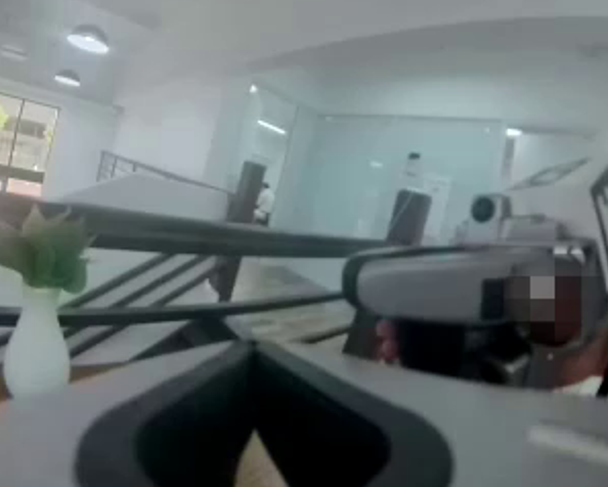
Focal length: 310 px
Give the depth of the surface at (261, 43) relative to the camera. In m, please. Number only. 2.29
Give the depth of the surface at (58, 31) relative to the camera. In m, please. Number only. 3.53
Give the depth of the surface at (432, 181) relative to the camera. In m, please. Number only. 3.49
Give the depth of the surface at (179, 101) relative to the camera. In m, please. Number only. 3.82
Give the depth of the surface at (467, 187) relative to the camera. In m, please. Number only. 3.27
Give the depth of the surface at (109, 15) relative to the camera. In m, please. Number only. 3.37
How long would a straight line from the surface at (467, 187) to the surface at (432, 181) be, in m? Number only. 0.40
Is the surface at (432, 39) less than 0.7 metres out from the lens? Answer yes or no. No
